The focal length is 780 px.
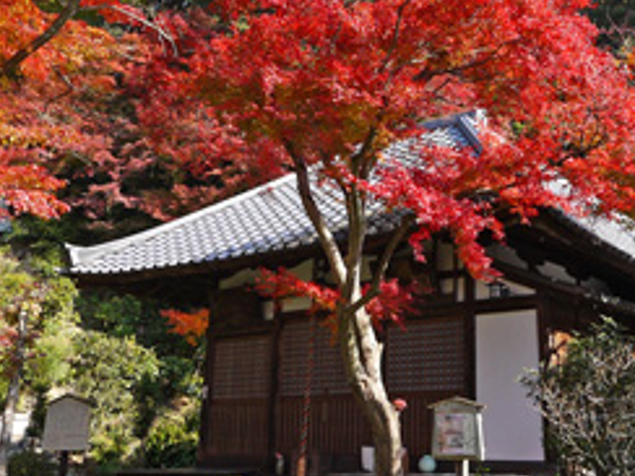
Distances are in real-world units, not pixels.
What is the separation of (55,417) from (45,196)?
144 inches

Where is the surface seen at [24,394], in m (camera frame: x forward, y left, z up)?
(18.76, 6.92, -3.69)

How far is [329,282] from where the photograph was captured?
11779 mm

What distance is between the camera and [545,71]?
7.57 metres

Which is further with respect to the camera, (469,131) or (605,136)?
(469,131)

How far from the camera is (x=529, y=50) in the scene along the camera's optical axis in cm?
752

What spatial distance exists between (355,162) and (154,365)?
38.6 feet

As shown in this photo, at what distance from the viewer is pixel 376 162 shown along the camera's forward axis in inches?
335

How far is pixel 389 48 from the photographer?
24.8 ft

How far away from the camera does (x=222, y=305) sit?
13.2 meters

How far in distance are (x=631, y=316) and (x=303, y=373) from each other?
18.0 feet

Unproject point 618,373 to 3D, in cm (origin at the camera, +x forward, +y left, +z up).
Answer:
(771, -297, -133)

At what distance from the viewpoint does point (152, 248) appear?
1284cm

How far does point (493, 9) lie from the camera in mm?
7357

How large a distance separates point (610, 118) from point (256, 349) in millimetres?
6967

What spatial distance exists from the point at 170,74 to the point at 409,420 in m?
5.82

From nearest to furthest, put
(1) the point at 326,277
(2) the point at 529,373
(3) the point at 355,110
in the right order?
(3) the point at 355,110, (2) the point at 529,373, (1) the point at 326,277

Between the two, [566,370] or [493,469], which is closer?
[566,370]

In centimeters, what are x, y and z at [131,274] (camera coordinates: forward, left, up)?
(1177, 277, -54)

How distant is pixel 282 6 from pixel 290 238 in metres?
4.13

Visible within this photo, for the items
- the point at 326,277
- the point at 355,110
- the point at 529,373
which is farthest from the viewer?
the point at 326,277

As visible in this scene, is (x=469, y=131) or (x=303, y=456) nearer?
(x=303, y=456)

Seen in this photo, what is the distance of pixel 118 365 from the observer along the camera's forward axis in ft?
55.9
